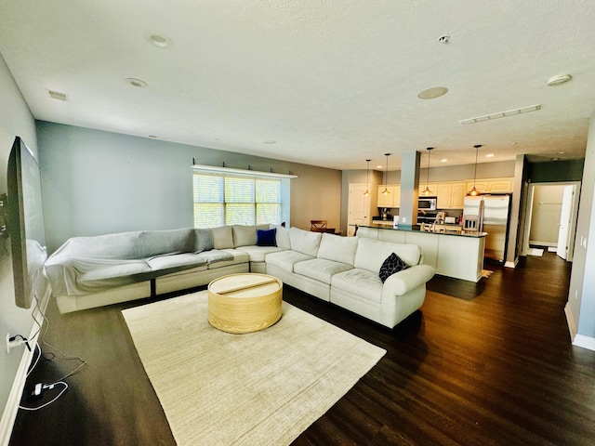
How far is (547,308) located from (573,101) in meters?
2.66

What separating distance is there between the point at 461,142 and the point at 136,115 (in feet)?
17.9

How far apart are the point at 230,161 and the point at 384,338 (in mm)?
4873

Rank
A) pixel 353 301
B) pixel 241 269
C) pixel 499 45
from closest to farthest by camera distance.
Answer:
pixel 499 45
pixel 353 301
pixel 241 269

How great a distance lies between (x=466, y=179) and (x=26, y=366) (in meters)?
9.05

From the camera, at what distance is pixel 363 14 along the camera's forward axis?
1.47 metres

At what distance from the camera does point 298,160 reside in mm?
6781

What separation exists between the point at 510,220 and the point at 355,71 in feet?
20.0

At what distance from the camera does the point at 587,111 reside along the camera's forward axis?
2885 mm

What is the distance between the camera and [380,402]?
5.70 ft

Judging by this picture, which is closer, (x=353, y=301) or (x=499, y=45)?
(x=499, y=45)

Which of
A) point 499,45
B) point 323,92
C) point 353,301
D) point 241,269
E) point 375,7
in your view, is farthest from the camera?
point 241,269

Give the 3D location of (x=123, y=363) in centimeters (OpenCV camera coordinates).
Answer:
(-154, 125, 213)

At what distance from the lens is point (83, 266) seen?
10.5 ft

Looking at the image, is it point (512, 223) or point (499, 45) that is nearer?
point (499, 45)

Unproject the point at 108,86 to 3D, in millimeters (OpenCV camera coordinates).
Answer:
(-1948, -1403, 2480)

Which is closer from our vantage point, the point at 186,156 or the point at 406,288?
the point at 406,288

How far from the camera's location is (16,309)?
1982 millimetres

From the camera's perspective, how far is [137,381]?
6.31 feet

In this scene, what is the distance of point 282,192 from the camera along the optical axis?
7.18m

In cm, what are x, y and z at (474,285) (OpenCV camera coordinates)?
(315, 112, 429)

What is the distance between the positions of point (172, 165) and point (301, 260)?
3268 millimetres

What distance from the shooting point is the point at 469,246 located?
451 cm
